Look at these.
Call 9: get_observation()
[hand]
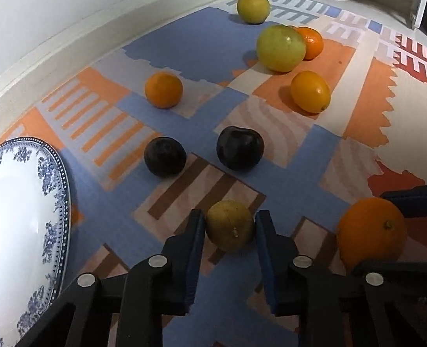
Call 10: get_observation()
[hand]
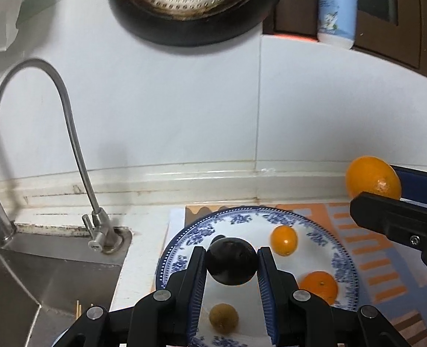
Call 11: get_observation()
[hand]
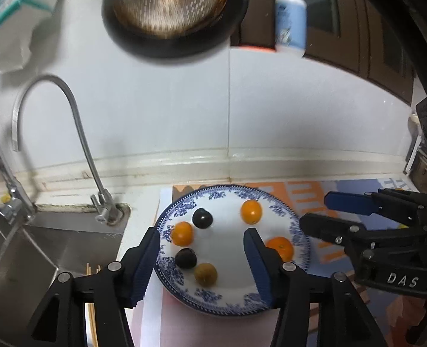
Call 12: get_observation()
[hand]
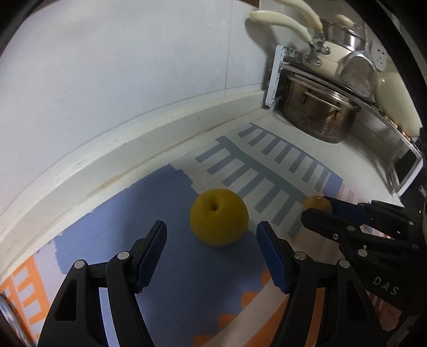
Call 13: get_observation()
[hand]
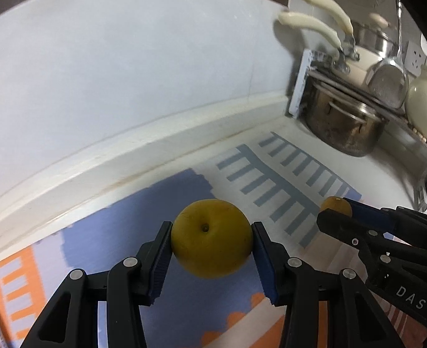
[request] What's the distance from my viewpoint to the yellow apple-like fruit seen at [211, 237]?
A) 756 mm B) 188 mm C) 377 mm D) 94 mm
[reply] D
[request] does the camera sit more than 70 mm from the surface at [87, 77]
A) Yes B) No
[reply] A
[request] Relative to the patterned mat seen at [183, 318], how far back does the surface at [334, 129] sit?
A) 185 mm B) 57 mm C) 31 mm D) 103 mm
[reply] A
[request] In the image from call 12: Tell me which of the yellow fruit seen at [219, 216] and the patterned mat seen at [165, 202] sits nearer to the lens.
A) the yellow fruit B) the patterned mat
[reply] A
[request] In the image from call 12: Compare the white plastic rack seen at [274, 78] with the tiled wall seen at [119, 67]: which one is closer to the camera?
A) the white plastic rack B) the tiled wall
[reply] B
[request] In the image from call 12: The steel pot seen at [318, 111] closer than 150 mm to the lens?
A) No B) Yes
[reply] A
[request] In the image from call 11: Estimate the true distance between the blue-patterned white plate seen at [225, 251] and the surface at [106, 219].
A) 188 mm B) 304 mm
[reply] A
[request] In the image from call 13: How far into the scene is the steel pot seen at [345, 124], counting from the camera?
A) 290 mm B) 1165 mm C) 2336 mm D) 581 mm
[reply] A
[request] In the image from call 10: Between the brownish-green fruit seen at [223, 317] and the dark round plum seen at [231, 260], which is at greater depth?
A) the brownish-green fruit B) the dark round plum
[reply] A
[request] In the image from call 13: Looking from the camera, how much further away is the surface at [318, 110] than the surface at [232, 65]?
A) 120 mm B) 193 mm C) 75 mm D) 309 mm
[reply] C
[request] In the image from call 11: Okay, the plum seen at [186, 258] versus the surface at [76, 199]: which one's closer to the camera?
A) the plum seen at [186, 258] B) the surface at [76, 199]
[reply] A
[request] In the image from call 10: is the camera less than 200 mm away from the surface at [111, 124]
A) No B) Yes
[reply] A
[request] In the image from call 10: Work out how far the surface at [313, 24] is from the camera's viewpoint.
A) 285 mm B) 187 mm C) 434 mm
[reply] A
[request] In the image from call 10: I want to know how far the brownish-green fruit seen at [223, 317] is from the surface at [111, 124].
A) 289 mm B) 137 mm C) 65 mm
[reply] A
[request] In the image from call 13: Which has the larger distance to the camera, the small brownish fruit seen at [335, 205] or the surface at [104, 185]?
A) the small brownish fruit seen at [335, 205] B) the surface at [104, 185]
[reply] B
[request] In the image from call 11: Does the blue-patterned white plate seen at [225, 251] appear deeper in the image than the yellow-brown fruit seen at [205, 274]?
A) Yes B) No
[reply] A
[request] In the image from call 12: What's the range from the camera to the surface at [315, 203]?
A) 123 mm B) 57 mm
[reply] A
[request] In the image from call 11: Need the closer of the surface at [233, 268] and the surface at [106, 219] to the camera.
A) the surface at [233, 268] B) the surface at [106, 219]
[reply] A
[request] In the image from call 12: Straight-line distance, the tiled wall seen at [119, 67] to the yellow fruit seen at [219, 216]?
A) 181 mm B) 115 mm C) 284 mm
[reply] A
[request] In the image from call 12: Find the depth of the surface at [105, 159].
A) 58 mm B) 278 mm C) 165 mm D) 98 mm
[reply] C
